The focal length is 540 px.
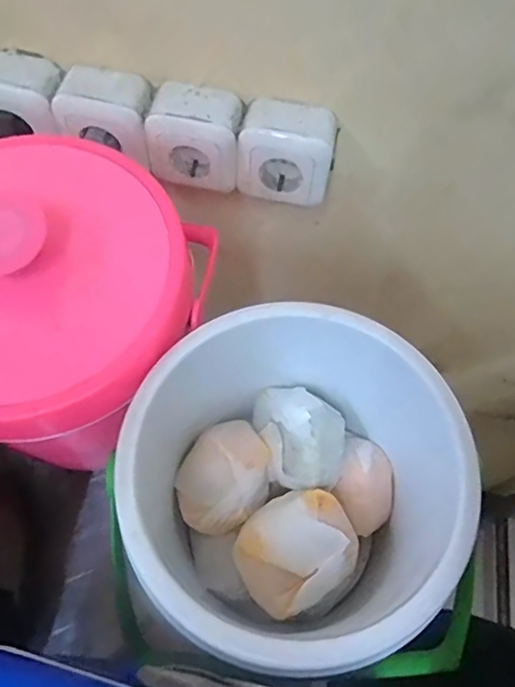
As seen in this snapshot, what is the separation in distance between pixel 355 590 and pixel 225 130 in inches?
15.66

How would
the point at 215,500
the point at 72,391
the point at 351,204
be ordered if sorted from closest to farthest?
the point at 72,391 < the point at 215,500 < the point at 351,204

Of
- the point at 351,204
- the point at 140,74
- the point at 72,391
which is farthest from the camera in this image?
the point at 351,204

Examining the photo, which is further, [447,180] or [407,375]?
[447,180]

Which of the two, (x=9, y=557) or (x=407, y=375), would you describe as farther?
(x=9, y=557)

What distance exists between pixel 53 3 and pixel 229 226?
0.860ft

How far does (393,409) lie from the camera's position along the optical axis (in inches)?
15.68

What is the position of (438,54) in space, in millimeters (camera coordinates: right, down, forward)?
(141, -225, 420)

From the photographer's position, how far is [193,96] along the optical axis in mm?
462

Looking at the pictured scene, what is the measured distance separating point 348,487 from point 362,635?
0.165m

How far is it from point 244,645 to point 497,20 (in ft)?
1.447

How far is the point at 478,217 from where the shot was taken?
54.8 cm

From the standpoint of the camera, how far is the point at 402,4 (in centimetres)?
39.3

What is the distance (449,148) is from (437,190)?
0.160 ft

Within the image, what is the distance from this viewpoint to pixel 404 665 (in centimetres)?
35.0

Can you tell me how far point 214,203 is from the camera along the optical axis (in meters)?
0.598

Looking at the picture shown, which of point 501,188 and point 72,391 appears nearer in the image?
point 72,391

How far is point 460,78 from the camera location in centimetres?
43.1

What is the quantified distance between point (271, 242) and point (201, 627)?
1.426 feet

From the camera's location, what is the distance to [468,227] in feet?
1.843

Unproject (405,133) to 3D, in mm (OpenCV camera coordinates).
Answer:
(131, -186, 479)

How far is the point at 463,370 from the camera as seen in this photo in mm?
810

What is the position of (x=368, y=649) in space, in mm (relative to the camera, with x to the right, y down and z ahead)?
(57, 156, 276)
